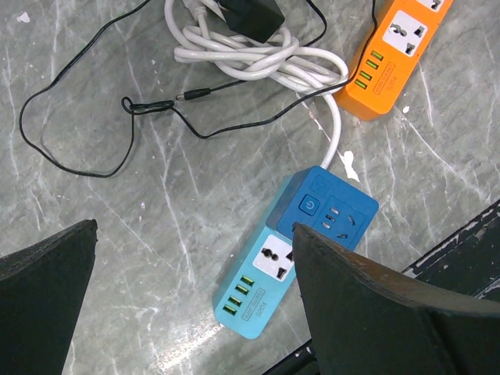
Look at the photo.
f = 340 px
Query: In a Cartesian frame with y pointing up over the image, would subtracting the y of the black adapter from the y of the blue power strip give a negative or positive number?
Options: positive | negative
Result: negative
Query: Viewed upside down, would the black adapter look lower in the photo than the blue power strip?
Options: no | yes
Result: yes
